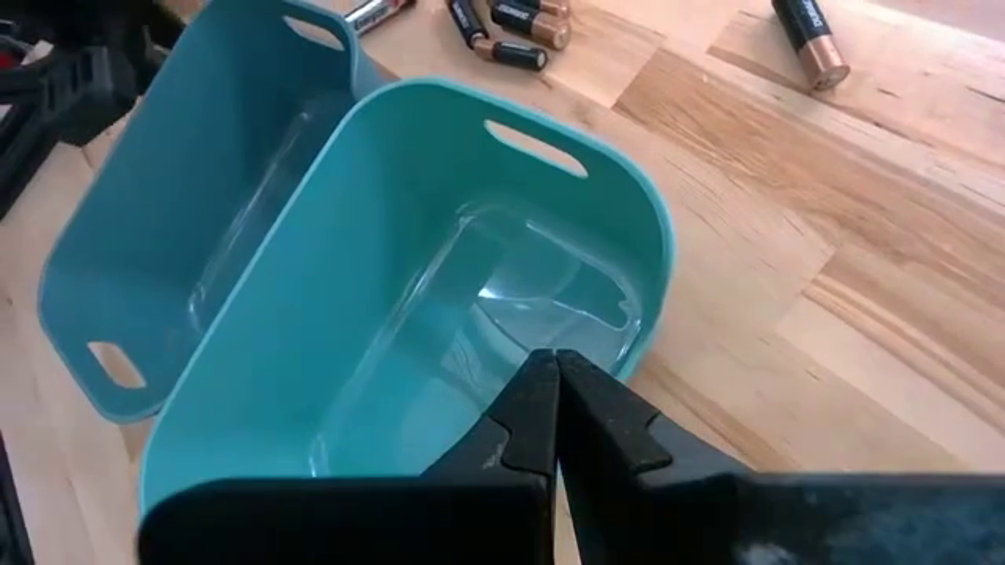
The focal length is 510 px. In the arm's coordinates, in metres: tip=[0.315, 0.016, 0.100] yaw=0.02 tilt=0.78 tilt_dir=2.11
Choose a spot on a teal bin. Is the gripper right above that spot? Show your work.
Teal bin: pixel (462, 251)
Going straight down, the gripper lands at: (660, 403)
Offset right in the picture ≈ -0.090 m
Offset up in the picture ≈ 0.076 m
Picture right, in the arm's axes = (cos(yaw), sin(yaw)) = (cos(0.02), sin(0.02)) = (1.000, 0.020)
Picture up, in the arm's axes = (-sin(yaw), cos(yaw)) = (-0.020, 1.000)
Move = offset right × picture right + offset up × picture up = -0.090 × (1.000, 0.020) + 0.076 × (-0.020, 1.000) = (-0.092, 0.074) m
Goal = tip + move = (0.315, 0.016) + (-0.092, 0.074) = (0.223, 0.090) m
Length of the move = √((-0.092)² + 0.074²) = 0.118 m
Lined up (within 0.02 m)? 0.118 ≥ 0.02, so no
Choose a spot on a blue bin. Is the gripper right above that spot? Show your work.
Blue bin: pixel (256, 88)
Going straight down, the gripper lands at: (660, 403)
Offset right in the picture ≈ -0.206 m
Offset up in the picture ≈ 0.183 m
Picture right, in the arm's axes = (cos(yaw), sin(yaw)) = (cos(0.02), sin(0.02)) = (1.000, 0.020)
Picture up, in the arm's axes = (-sin(yaw), cos(yaw)) = (-0.020, 1.000)
Move = offset right × picture right + offset up × picture up = -0.206 × (1.000, 0.020) + 0.183 × (-0.020, 1.000) = (-0.210, 0.179) m
Goal = tip + move = (0.315, 0.016) + (-0.210, 0.179) = (0.105, 0.195) m
Length of the move = √((-0.210)² + 0.179²) = 0.276 m
Lined up (within 0.02 m)? 0.276 ≥ 0.02, so no
